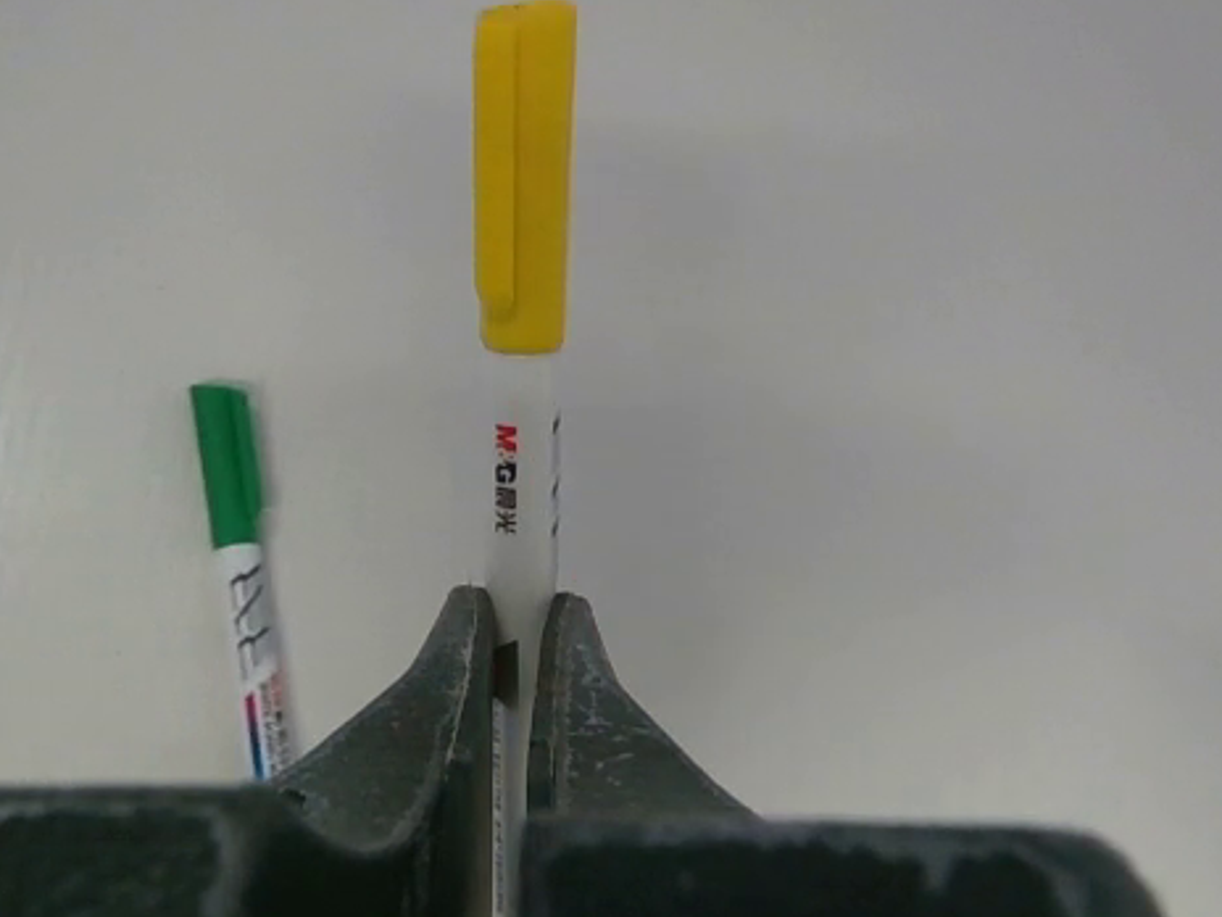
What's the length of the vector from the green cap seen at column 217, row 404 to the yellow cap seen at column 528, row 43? 15.6 cm or so.
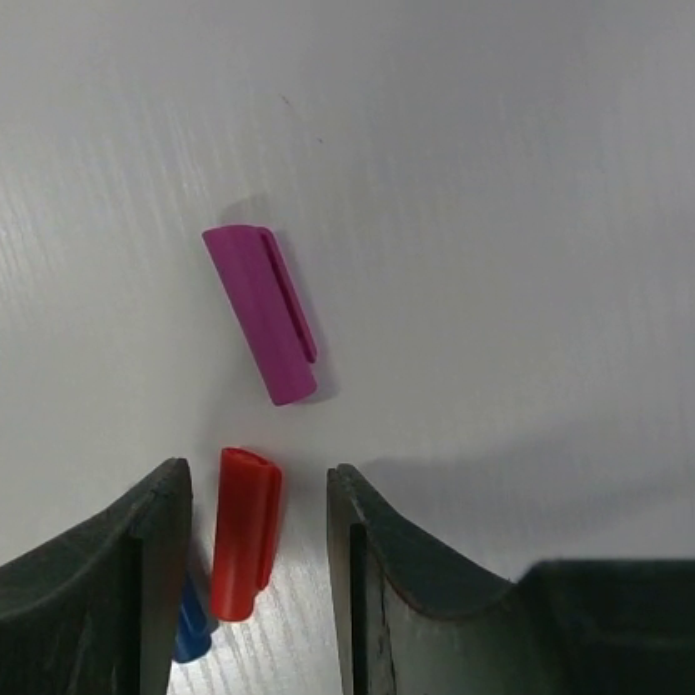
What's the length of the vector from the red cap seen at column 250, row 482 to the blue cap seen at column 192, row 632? 4.2 cm or so.
